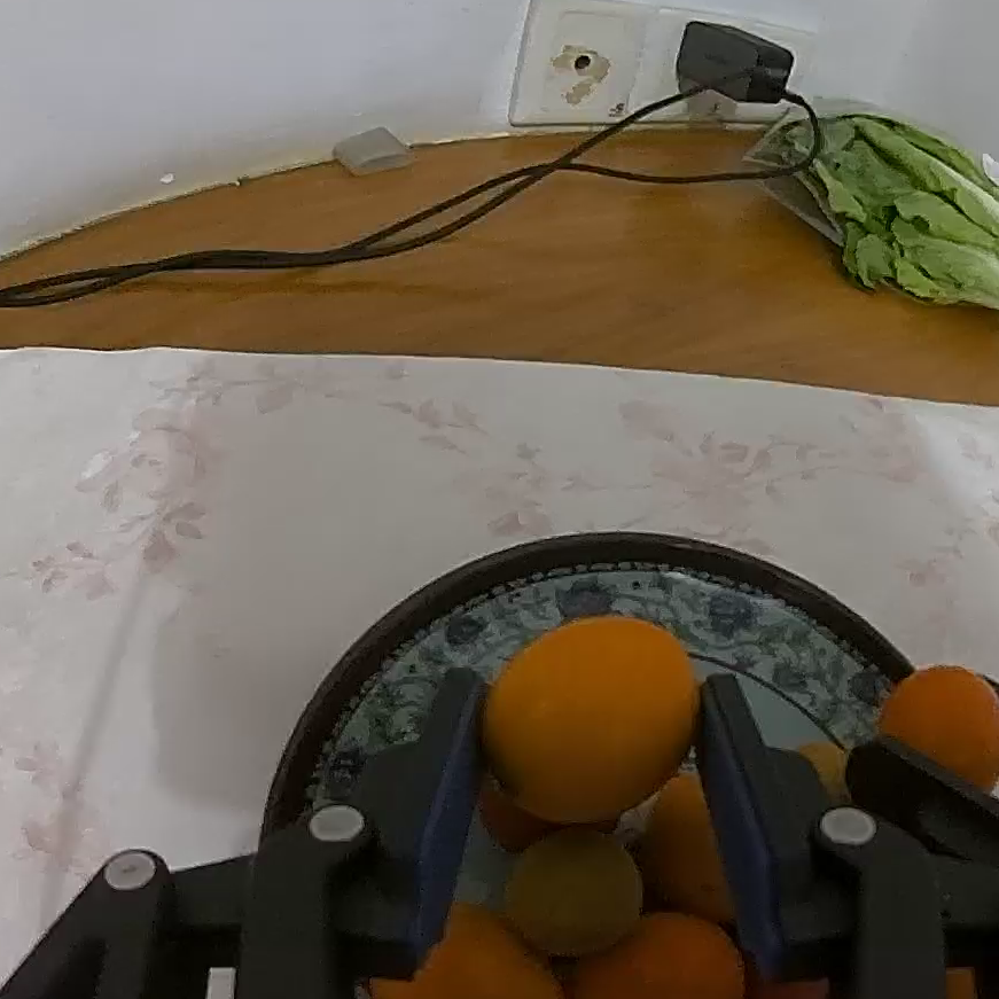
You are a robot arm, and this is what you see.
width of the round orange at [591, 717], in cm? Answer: Around 3.7 centimeters across.
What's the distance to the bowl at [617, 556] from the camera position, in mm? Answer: 183 millimeters.
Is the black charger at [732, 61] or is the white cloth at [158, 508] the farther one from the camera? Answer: It's the black charger.
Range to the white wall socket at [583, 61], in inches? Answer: I'd say 14.5 inches.
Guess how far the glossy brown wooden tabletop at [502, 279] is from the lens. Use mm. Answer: 288 millimeters from the camera.
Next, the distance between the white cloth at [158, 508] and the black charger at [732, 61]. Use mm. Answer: Approximately 402 millimeters.
